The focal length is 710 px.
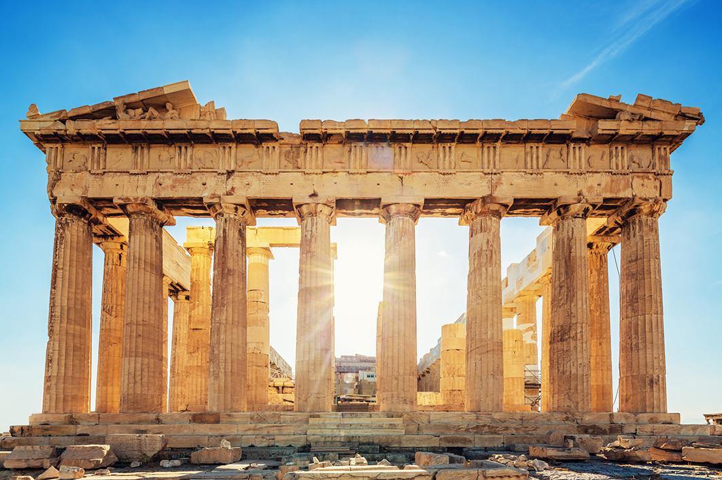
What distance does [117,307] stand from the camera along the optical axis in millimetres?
26328

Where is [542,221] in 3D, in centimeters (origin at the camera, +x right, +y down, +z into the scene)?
(650, -65, 2534)

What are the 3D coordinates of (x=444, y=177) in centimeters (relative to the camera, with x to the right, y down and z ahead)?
(284, -211, 2392)

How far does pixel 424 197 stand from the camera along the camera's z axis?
23734 mm

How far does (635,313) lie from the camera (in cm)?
2336

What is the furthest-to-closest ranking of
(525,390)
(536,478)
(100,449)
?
(525,390) > (100,449) > (536,478)

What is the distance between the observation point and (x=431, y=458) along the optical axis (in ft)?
48.8

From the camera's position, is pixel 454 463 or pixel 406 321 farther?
pixel 406 321

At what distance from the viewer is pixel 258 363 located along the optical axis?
2916 cm

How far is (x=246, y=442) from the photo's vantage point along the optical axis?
1920 cm

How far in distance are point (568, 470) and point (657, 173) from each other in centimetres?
1282

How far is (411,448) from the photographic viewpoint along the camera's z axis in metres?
19.2

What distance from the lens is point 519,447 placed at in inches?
746

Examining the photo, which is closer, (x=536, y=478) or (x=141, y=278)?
(x=536, y=478)

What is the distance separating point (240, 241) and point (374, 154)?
215 inches

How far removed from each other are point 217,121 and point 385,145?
226 inches

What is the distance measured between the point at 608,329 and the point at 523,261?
8.30m

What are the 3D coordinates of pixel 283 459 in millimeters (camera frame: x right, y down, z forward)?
(-1844, 5193, 16734)

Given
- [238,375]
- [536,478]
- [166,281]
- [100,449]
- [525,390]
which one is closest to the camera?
[536,478]

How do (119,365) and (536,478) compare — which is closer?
(536,478)

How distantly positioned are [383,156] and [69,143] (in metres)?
10.9

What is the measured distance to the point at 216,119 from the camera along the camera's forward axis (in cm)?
2409

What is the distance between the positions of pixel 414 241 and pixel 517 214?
4212 mm
